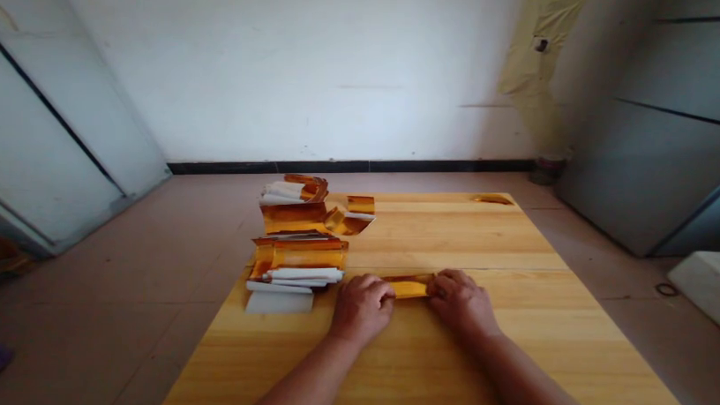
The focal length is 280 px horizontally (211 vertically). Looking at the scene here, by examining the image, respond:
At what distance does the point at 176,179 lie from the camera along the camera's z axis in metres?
2.20

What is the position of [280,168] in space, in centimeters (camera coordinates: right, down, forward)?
(-54.1, -31.6, 190.1)

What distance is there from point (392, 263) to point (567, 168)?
152.6 cm

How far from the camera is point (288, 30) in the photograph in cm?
123.9

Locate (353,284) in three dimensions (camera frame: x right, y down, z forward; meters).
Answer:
(-0.009, 0.164, 0.463)

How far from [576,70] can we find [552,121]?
1.178 feet

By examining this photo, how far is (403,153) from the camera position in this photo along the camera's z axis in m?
1.78

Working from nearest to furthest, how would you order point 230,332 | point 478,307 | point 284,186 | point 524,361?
point 524,361, point 478,307, point 230,332, point 284,186

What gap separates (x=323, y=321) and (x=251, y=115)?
1519 millimetres

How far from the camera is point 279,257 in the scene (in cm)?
54.7

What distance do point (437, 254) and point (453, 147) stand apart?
1.40 meters

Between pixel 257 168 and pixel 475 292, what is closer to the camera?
pixel 475 292

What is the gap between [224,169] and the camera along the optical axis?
1.95m

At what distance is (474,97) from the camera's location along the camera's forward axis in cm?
148.1

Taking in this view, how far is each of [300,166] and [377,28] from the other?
117.1 cm

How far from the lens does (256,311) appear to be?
484 millimetres

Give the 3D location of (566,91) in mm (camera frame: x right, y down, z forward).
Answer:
(1086, -769, 1300)

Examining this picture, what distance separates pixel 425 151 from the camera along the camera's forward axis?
175.7cm

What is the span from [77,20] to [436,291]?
1.87m

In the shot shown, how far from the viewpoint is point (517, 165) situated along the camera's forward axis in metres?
1.82

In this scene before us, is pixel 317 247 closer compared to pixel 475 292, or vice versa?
pixel 475 292

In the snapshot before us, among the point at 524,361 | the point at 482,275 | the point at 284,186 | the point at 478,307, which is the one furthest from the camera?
the point at 284,186
